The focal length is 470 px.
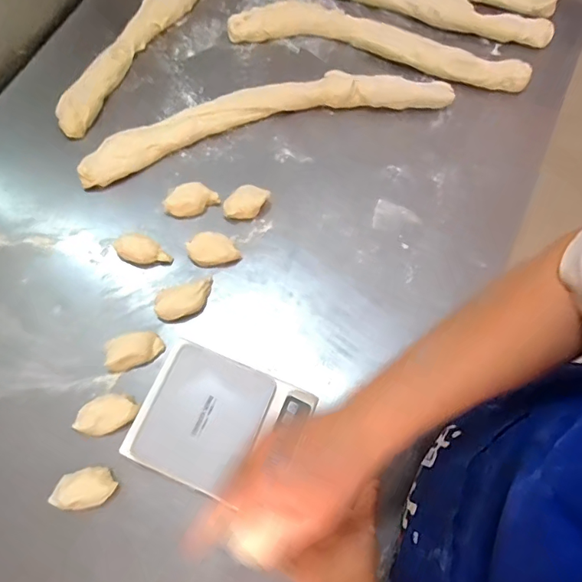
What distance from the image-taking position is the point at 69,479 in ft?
1.702

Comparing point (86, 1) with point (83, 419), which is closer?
point (83, 419)

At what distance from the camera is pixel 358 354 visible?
0.606 meters

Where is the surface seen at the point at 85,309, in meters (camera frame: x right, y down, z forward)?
(-0.269, 0.025, 0.615)

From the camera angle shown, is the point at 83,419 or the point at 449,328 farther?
the point at 83,419

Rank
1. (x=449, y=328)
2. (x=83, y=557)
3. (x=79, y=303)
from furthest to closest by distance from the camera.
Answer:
(x=79, y=303), (x=83, y=557), (x=449, y=328)

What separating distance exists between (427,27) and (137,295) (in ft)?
2.117

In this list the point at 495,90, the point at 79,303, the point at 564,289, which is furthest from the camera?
the point at 495,90

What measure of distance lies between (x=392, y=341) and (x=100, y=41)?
0.724 metres

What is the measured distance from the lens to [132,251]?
61.3cm

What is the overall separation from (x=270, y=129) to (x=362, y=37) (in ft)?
0.756

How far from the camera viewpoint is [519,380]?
1.180 feet

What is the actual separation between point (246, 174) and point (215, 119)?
0.303 ft

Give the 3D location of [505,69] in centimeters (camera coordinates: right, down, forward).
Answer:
(33.4, -34.6, 73.4)

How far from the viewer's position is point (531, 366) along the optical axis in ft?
1.167

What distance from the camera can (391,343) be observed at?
0.613 meters

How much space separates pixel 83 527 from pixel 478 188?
26.28 inches

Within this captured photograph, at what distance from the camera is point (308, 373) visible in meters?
0.589

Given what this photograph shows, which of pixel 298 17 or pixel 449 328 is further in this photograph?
pixel 298 17

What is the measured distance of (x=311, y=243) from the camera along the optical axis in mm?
649

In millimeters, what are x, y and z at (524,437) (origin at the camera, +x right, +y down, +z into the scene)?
(185, 116, 372)

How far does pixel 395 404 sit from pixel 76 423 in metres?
0.374

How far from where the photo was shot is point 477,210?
2.199ft
